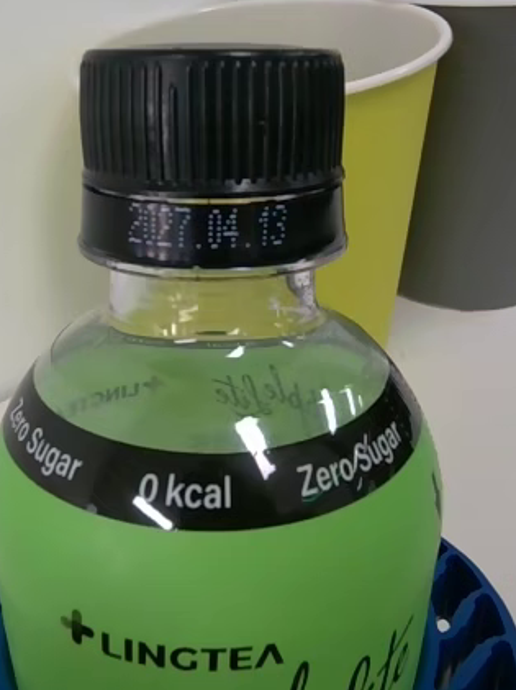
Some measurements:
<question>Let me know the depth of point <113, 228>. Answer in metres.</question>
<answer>0.080</answer>
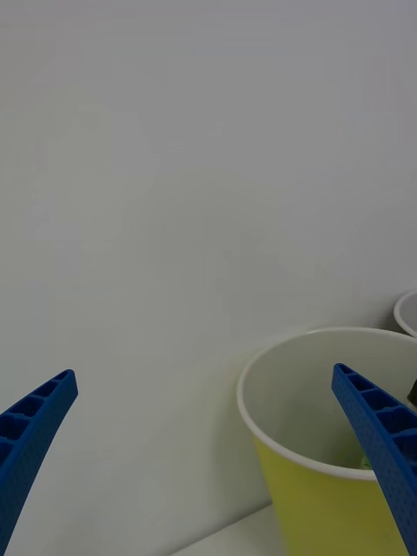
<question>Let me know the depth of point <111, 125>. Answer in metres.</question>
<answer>0.292</answer>
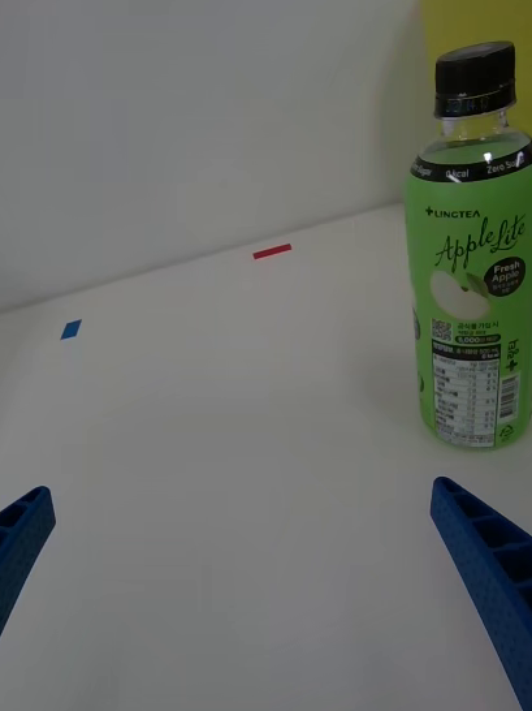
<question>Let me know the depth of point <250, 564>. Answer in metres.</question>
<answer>0.280</answer>
